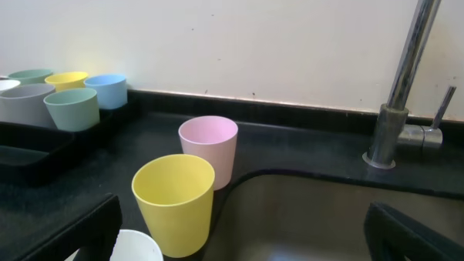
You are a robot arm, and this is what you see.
(1) Does the gripper move away from the pink cup at pixel (208, 132) when it travels right? Yes or no?
Solution: yes
(2) Which way across the photo must the pale green cup at pixel (72, 107) be dragged so that it reaches the pink cup at pixel (208, 132)? Answer right or left.
Solution: right
(3) Would moving the gripper ahead by 12 centimetres leave its fingertips short of the pink cup at pixel (208, 132)? Yes or no?
Solution: yes
(4) Judging by the photo, is the pale green cup at pixel (72, 107) more to the left or more to the right than the faucet?
Solution: left
